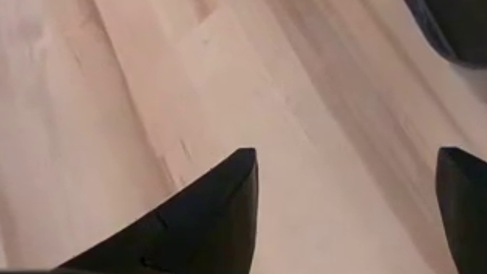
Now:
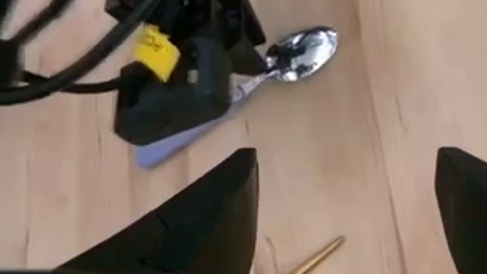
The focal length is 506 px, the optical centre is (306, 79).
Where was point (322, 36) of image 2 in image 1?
hidden
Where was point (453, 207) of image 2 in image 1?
on the gripper
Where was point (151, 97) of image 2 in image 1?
moved
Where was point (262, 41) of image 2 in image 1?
out of view
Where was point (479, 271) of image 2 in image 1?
on the gripper
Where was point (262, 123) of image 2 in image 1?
out of view
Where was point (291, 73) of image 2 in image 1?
out of view
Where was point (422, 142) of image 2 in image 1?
out of view
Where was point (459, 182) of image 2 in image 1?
on the gripper
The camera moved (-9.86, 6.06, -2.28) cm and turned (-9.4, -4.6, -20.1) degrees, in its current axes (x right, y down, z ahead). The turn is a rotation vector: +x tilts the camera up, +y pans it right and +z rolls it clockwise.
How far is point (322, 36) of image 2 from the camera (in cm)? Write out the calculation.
Match in image 1: hidden, so can't triangulate
Estimated depth ≈ 33.7 cm
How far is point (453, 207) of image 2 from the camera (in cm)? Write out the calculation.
Match in image 1: it moves with the camera, so can't triangulate
Estimated depth ≈ 9.6 cm
